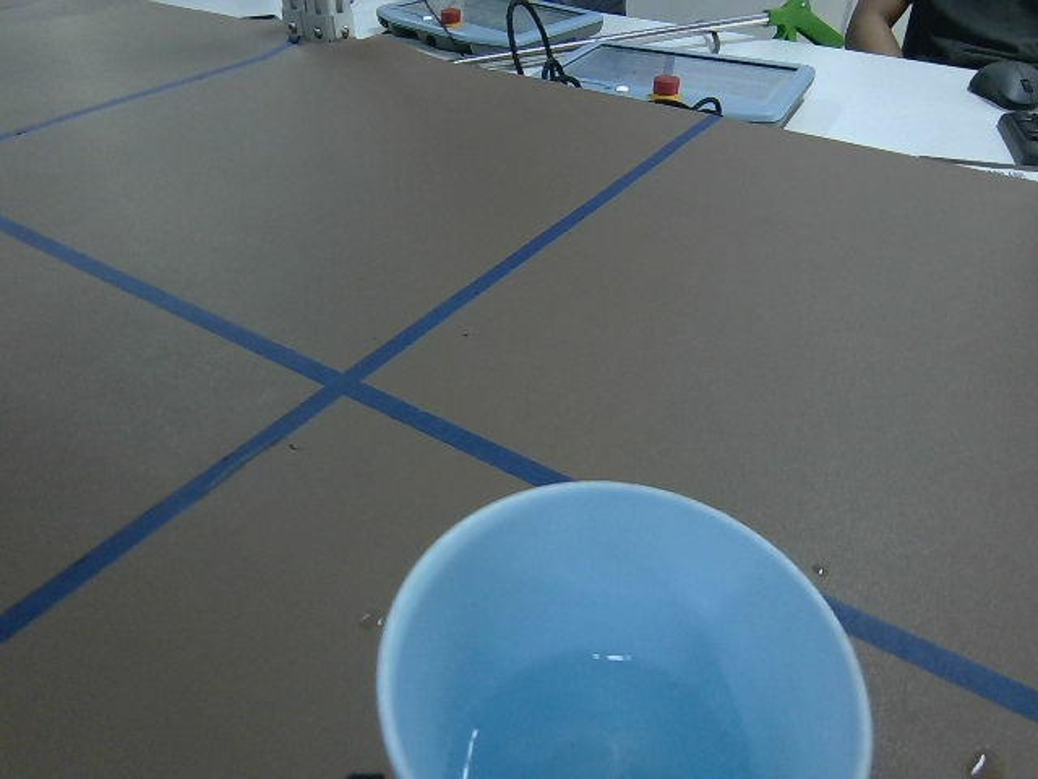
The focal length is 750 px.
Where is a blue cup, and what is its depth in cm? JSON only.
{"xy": [592, 628], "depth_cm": 19.6}
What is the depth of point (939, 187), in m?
0.470
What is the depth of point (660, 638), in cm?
19.1
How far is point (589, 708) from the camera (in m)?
0.193
